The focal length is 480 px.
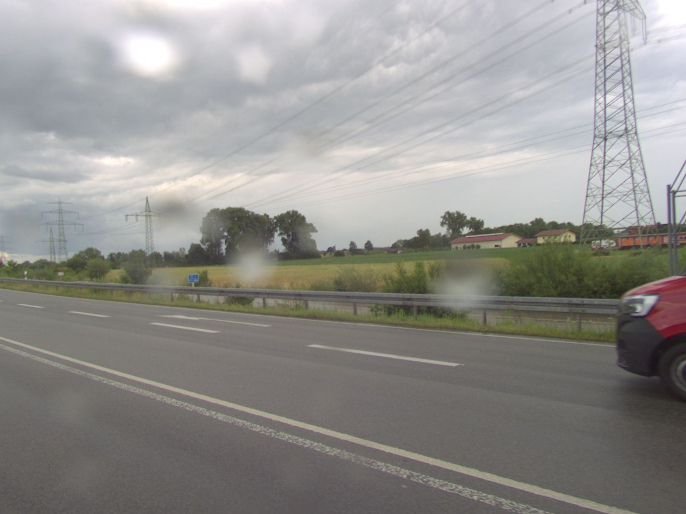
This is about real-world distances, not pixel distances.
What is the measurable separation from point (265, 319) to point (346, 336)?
13.9 ft

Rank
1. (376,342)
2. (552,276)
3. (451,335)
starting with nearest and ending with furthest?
(376,342), (451,335), (552,276)

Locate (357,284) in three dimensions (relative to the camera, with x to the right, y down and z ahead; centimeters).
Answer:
(107, 216, 3861)

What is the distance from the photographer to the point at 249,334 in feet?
35.9

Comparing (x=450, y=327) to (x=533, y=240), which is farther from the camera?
(x=533, y=240)

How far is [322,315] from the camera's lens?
47.3ft

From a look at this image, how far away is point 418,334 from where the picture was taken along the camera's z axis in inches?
433

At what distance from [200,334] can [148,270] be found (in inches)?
953

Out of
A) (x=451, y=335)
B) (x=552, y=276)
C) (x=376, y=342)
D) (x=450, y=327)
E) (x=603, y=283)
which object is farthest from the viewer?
(x=552, y=276)

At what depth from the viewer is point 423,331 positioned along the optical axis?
37.6 feet

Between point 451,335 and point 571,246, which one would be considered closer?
point 451,335

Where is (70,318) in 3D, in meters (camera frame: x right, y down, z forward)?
(-8.64, 1.91, 14.38)

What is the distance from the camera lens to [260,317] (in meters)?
14.7

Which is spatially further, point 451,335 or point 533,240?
point 533,240

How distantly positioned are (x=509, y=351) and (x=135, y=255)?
29.2 meters

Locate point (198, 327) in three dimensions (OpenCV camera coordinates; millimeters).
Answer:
(-3808, 1805, 12310)

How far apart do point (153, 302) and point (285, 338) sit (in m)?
12.7

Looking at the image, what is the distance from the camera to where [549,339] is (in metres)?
10.8

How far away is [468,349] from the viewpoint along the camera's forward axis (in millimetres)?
8862

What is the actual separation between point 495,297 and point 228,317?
7.78 meters

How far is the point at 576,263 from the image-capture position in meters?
29.2

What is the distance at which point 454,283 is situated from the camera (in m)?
15.8

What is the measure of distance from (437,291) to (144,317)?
9.32 m
